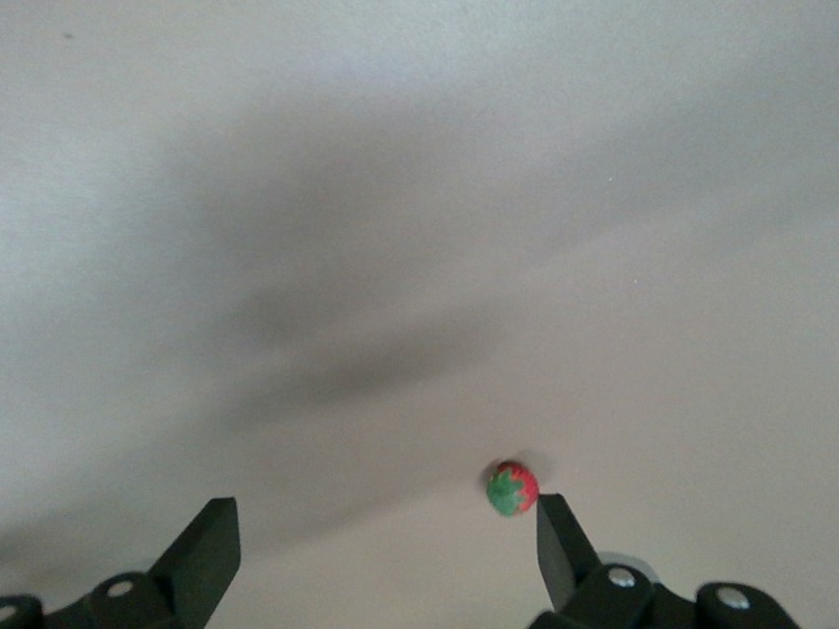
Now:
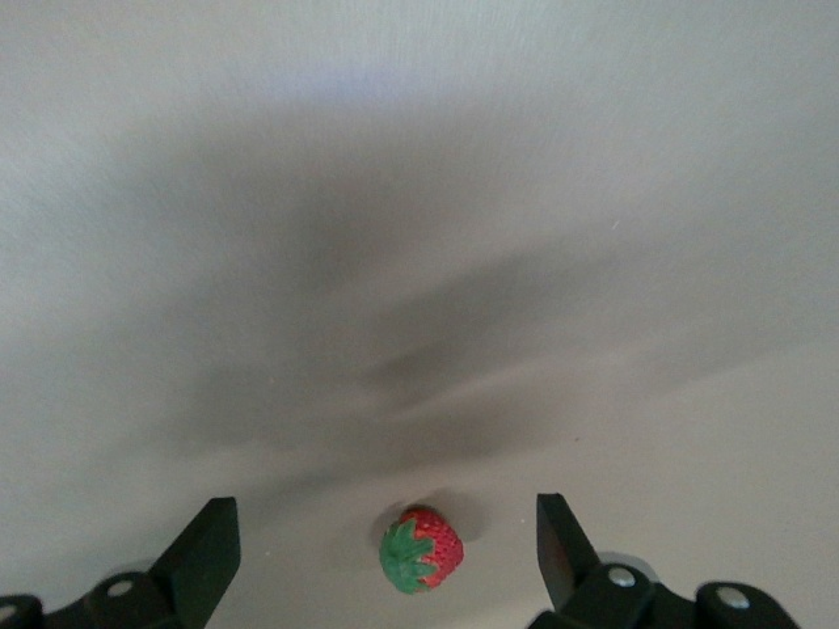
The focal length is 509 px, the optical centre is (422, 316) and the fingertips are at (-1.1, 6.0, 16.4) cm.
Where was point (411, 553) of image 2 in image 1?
[510, 490]
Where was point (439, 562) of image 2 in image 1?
[527, 494]
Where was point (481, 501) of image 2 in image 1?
[550, 457]
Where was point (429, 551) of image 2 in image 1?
[521, 488]
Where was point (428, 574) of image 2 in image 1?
[521, 503]
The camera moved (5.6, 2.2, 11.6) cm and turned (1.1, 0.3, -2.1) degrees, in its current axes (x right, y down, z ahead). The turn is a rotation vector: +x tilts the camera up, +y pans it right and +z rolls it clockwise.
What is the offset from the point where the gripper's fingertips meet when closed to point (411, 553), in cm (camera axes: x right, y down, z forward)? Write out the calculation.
Match in image 1: (510, 490)
Lens distortion: small
Without the rotation = (510, 490) rotated by (-1.1, -0.3, 2.1) degrees = (501, 504)
Parallax in x = 501 - 411 = 90 px
Pixels from centre = 501 - 422 = 79 px
Depth = (focal length * move right - pixels from centre * move ahead) / parallax = (509 * 5.6 - 79 * 11.6) / 90 = (2850.4 - 916.4) / 90 = 1934 / 90 = 21.5 cm
Right of the camera = (x - centre x) * depth / focal length = (411 - 422) * 21.5 / 509 = -0.5 cm
Down from the camera = (y - centre y) * depth / focal length = (553 - 316) * 21.5 / 509 = 10.0 cm
Offset = (right, down, depth) - fingertips = (-0.5, 10.0, 21.5) - (-1.1, 6.0, 16.4) = (0.6, 4.0, 5.1) cm
Between the fingers? no
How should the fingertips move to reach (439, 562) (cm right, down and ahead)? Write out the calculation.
Match in image 1: (527, 494)
Lens distortion: small
Without the rotation = (527, 494) rotated by (-1.1, -0.3, 2.1) degrees = (518, 509)
Parallax in x = 518 - 439 = 79 px
Pixels from centre = 518 - 422 = 96 px
Depth = (focal length * move right - pixels from centre * move ahead) / parallax = (509 * 5.6 - 96 * 11.6) / 79 = (2850.4 - 1113.6) / 79 = 1736.8 / 79 = 22.0 cm
Right of the camera = (x - centre x) * depth / focal length = (439 - 422) * 22.0 / 509 = 0.7 cm
Down from the camera = (y - centre y) * depth / focal length = (562 - 316) * 22.0 / 509 = 10.6 cm
Offset = (right, down, depth) - fingertips = (0.7, 10.6, 22.0) - (-1.1, 6.0, 16.4) = (1.8, 4.6, 5.6) cm
Between the fingers? no
